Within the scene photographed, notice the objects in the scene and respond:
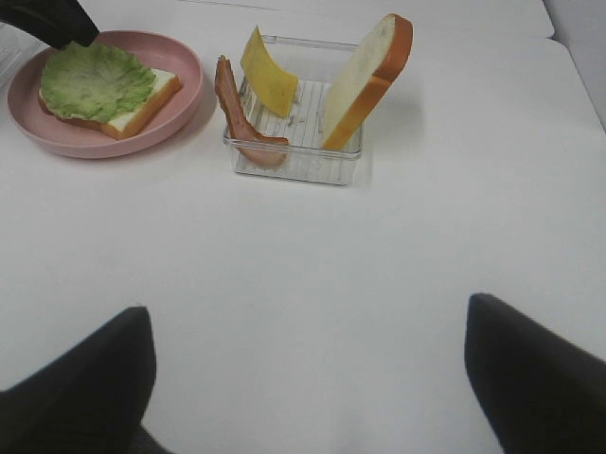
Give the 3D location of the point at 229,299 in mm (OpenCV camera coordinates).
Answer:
(-61, 75, 390)

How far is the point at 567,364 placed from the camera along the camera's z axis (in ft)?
0.274

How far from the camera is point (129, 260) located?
41.1 cm

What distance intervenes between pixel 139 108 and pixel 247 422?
0.334 metres

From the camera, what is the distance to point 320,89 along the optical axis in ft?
1.887

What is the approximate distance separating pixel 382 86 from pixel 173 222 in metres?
0.228

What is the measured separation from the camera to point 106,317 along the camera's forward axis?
0.377 meters

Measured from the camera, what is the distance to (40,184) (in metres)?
0.462

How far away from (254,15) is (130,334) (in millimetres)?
649

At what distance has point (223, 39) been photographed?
2.087 feet

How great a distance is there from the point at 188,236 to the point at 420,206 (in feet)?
0.731

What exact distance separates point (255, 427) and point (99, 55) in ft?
1.438

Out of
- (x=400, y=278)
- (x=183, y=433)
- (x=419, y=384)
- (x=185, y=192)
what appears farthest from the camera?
(x=185, y=192)

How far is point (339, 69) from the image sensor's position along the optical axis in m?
0.571

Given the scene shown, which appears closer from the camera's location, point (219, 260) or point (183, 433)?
point (183, 433)

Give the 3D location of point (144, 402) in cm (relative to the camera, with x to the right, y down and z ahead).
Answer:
(-3.7, 4.5, 11.2)

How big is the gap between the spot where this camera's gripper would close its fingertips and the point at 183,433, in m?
0.252

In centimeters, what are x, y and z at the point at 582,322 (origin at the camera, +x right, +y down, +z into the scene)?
(22.8, 9.2, 38.9)

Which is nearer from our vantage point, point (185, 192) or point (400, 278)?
point (400, 278)

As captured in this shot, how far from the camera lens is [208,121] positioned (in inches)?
20.87

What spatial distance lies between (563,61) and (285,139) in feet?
1.322

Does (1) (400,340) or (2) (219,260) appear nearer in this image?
(1) (400,340)

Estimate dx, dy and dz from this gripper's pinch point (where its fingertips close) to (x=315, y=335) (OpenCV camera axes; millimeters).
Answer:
(10, 68, 252)

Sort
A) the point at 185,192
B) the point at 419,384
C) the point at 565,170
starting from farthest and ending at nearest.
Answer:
the point at 565,170
the point at 185,192
the point at 419,384

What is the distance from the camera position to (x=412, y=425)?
0.333 meters

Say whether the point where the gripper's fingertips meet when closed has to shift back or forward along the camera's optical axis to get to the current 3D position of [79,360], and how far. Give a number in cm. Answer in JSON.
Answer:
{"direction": "back", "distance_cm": 3.1}

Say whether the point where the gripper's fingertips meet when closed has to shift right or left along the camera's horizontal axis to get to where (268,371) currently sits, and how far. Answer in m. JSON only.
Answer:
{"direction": "left", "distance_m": 0.026}
